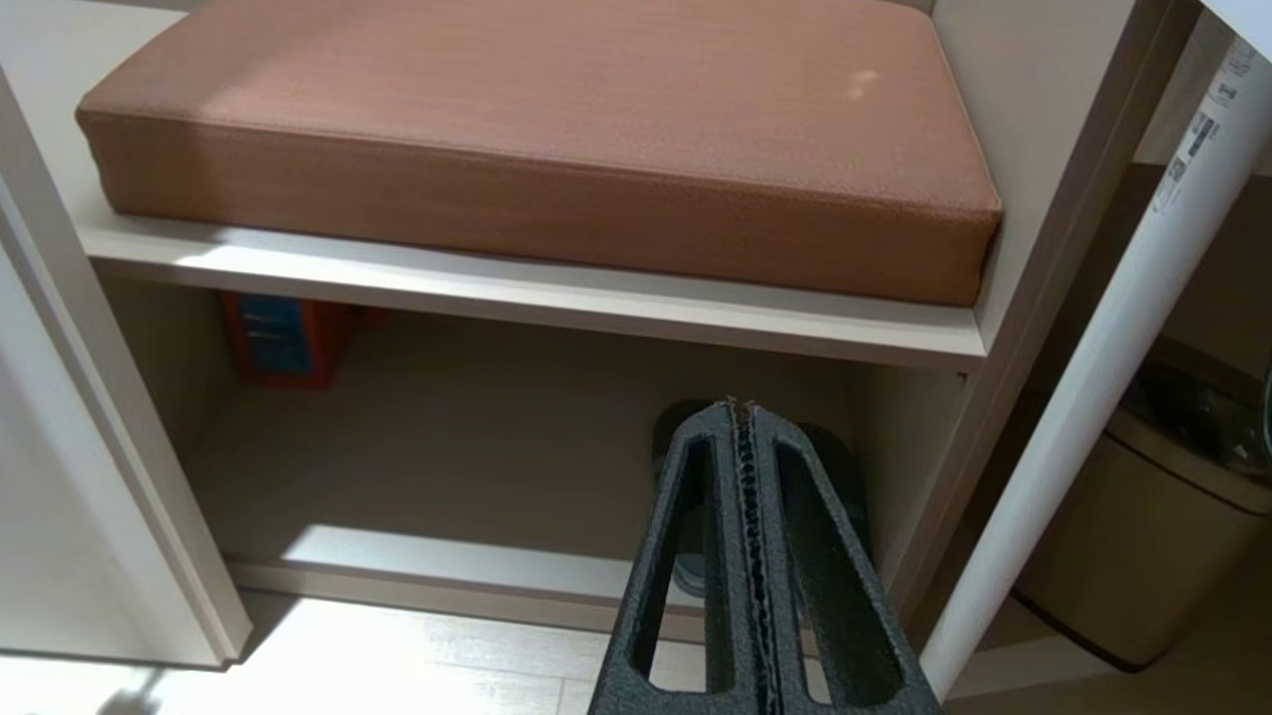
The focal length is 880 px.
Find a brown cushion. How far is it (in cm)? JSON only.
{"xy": [718, 136], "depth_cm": 66.0}
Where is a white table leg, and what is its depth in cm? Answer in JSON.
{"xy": [1243, 105], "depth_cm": 43.6}
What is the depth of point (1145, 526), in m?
0.86
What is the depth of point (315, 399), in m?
1.09
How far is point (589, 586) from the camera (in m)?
0.94
